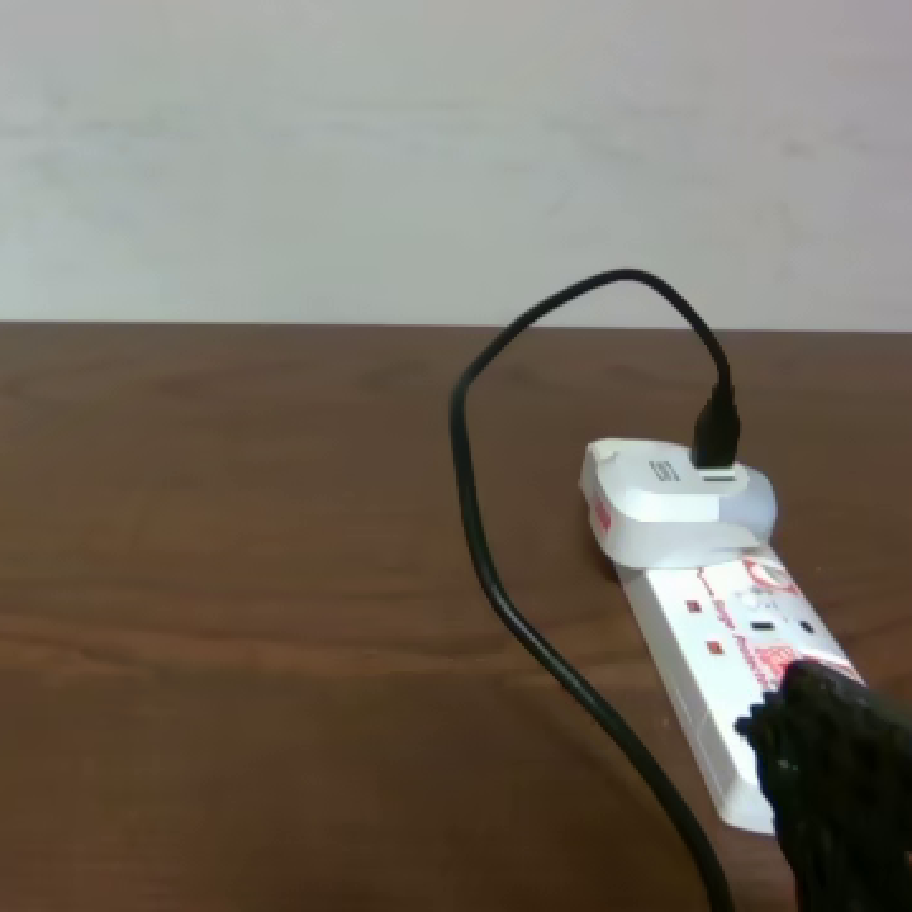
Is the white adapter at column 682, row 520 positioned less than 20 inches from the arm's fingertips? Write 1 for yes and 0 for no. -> 1
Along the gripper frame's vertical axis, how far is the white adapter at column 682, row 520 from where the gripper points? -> 3.5 inches down
